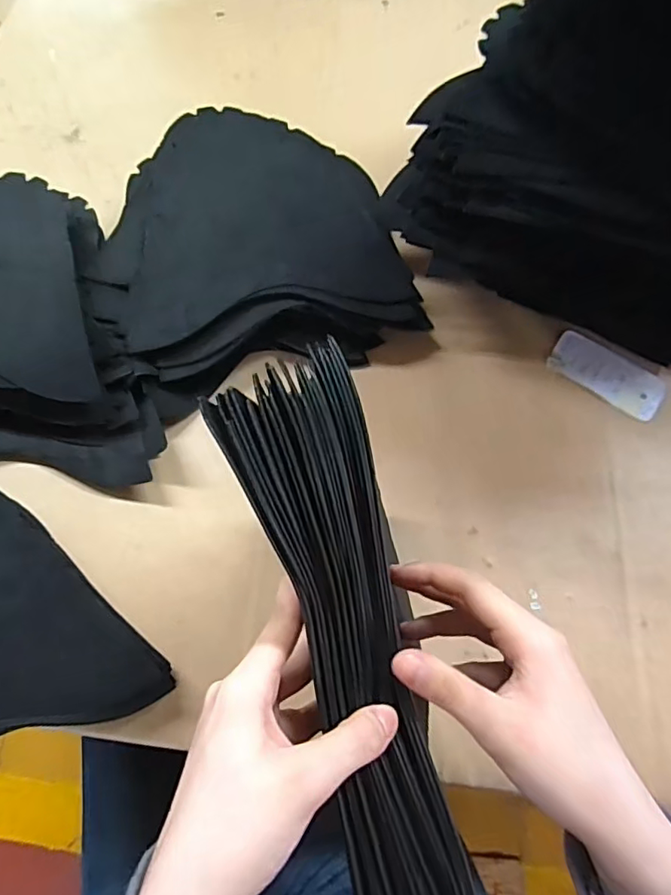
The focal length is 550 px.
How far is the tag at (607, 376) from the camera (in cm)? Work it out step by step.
Edge pixels: (556, 341), (662, 405)
Actual size ≈ 11.7 cm
Apparent size = √((662 - 556)² + (405 - 341)²) = 124 px
Distance from the camera = focal length × actual size / apparent size = 550 × 11.7 / 124 = 51.9 cm
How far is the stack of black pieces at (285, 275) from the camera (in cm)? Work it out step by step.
Edge pixels: (101, 302), (376, 187)
Actual size ≈ 29.4 cm
Apparent size = √((376 - 101)² + (302 - 187)²) = 298 px
Distance from the camera = focal length × actual size / apparent size = 550 × 29.4 / 298 = 54.3 cm
